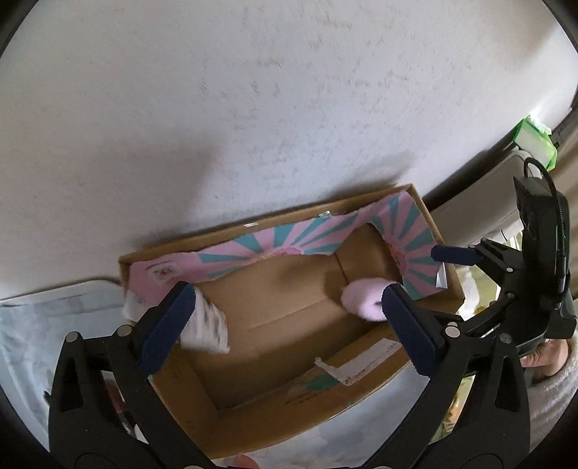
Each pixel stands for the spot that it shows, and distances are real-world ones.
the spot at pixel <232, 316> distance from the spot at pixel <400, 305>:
0.18 meters
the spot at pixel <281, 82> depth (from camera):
0.09 meters
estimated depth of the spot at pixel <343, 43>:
0.07 meters
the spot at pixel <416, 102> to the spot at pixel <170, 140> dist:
0.16 meters
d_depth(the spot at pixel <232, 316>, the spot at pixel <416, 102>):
0.10 meters
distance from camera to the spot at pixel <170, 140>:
0.09 meters
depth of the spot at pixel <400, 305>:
0.09 meters
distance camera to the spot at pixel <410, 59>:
0.08 meters
